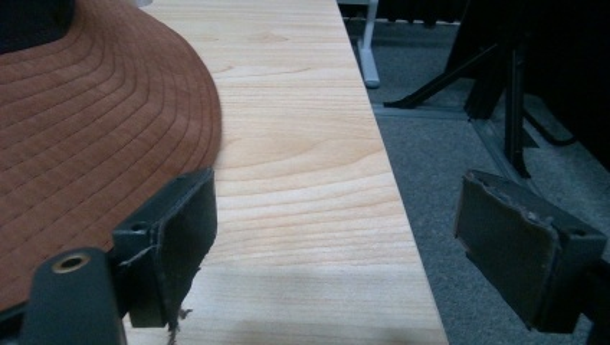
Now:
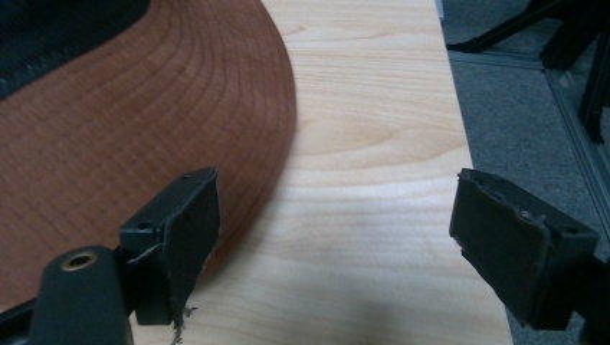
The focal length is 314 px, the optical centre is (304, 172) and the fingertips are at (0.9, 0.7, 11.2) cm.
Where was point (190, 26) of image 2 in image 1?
[113, 59]
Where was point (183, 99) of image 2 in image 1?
[91, 108]
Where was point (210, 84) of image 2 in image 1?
[126, 101]
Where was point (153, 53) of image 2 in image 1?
[61, 69]
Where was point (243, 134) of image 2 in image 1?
[161, 146]
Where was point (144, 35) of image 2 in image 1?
[54, 54]
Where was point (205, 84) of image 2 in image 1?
[120, 100]
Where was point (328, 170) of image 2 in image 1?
[251, 179]
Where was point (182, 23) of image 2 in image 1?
[105, 55]
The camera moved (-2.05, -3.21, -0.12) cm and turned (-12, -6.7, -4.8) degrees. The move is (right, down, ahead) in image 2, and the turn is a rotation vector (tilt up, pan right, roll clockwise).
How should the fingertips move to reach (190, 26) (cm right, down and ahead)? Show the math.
In image 1: (113, 59)
Lens distortion: small
Corrected for the turn = (113, 59) rotated by (12, 6.7, 4.8) degrees = (156, -28)
Shift in y = -28 - 26 = -54 px
Pixels from centre = -28 - 172 = -200 px
Depth = (focal length × move down - pixels from centre × move ahead) / shift = (314 × (-3.21) - (-200) × (-0.12)) / (-54) = (-1007.94 - 24) / (-54) = -1031.94 / (-54) = 19.1 cm
Right of the camera = (x - centre x) × depth / focal length = (190 - 304) × 19.1 / 314 = -6.9 cm
Down from the camera = (y - centre y) × depth / focal length = (26 - 172) × 19.1 / 314 = -8.9 cm
Offset = (right, down, depth) - fingertips = (-6.9, -8.9, 19.1) - (0.9, 0.7, 11.2) = (-7.8, -9.6, 7.9) cm
Is that point where the fingertips would close? no
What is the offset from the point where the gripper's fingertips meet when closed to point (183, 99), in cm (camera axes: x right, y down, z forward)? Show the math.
In image 1: (91, 108)
Lens distortion: small
Corrected for the turn = (91, 108) rotated by (12, 6.7, 4.8) degrees = (137, 26)
Shift in y = 26 - 99 = -73 px
Pixels from centre = 26 - 172 = -146 px
Depth = (focal length × move down - pixels from centre × move ahead) / shift = (314 × (-3.21) - (-146) × (-0.12)) / (-73) = (-1007.94 - 17.52) / (-73) = -1025.46 / (-73) = 14.0 cm
Right of the camera = (x - centre x) × depth / focal length = (183 - 304) × 14.0 / 314 = -5.4 cm
Down from the camera = (y - centre y) × depth / focal length = (99 - 172) × 14.0 / 314 = -3.3 cm
Offset = (right, down, depth) - fingertips = (-5.4, -3.3, 14.0) - (0.9, 0.7, 11.2) = (-6.3, -4.0, 2.8) cm
Is that point where the fingertips would close? no
